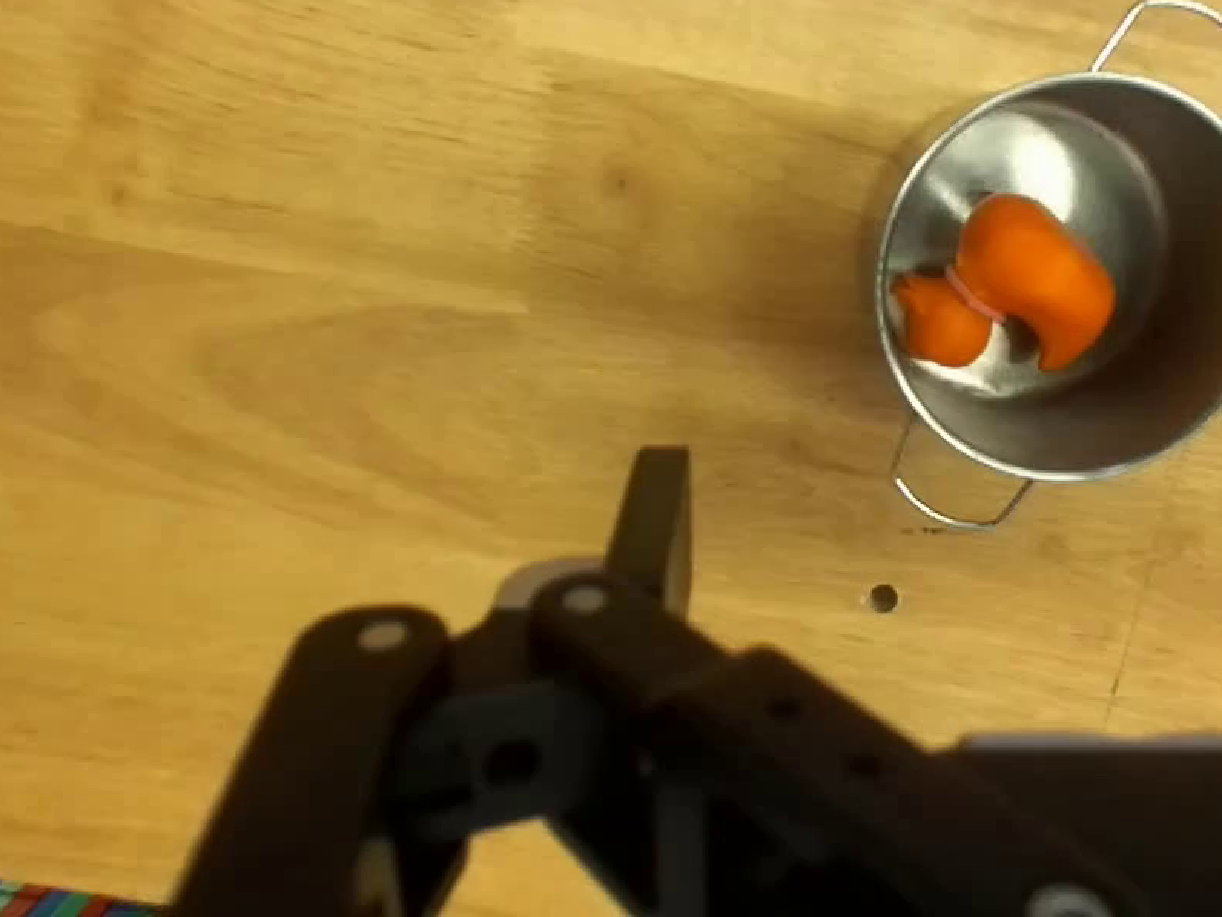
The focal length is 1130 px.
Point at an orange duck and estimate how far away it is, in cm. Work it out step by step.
Pixel: (1024, 274)
Edge pixels: (940, 363), (1074, 238)
Size in pixels = sqrt((1074 - 940)^2 + (363 - 238)^2) = 183 px
Physical size: about 4.8 cm
Depth = focal length * physical size / size in pixels = 1130 * 4.8 / 183 = 29.6 cm
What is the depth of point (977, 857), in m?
0.073
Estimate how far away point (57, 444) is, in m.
0.336
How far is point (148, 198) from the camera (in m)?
0.319
